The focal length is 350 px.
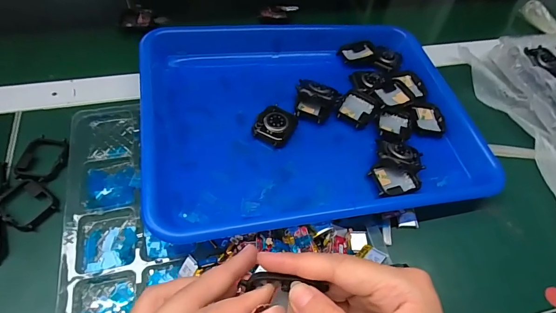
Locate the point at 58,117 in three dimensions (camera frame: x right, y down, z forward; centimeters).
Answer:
(-23.0, -4.1, 36.3)

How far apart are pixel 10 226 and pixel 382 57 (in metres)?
0.417

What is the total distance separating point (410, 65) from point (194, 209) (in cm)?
31.2

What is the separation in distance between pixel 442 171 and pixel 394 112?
7.7 centimetres

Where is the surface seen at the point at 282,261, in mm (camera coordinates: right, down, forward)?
(3, 57, 185)

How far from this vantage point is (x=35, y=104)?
0.367m

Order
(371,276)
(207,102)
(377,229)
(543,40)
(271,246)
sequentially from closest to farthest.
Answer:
1. (371,276)
2. (271,246)
3. (377,229)
4. (207,102)
5. (543,40)

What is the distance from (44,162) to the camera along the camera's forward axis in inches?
12.67

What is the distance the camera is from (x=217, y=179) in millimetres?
302

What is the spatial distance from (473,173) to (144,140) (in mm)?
314

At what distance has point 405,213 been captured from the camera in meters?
0.324

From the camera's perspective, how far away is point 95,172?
1.061 feet

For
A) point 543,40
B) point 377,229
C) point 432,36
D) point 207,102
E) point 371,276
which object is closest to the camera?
point 371,276

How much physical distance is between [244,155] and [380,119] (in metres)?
0.152

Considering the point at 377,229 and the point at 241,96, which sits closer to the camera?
the point at 377,229

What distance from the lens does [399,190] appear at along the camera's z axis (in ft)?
1.052

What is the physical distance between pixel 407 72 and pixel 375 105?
0.258 ft

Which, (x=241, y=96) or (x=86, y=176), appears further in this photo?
(x=241, y=96)

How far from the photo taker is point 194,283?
18.2cm

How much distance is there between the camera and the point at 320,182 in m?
0.318

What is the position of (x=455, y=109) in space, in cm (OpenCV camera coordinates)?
(19.2, -5.1, 37.5)

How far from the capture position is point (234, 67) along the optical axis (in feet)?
1.283

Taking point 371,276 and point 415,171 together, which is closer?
point 371,276
